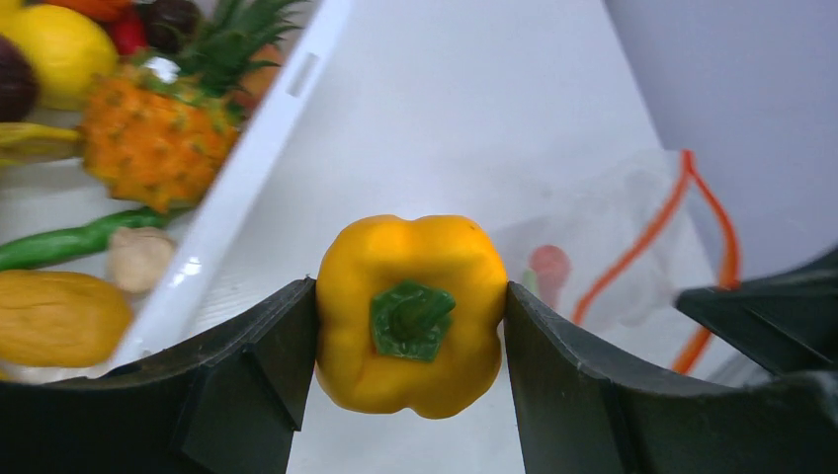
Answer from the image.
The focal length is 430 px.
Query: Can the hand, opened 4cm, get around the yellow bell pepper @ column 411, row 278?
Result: No.
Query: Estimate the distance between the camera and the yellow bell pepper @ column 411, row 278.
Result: About 13.2cm.
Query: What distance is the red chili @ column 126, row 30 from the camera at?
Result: 33.6cm.
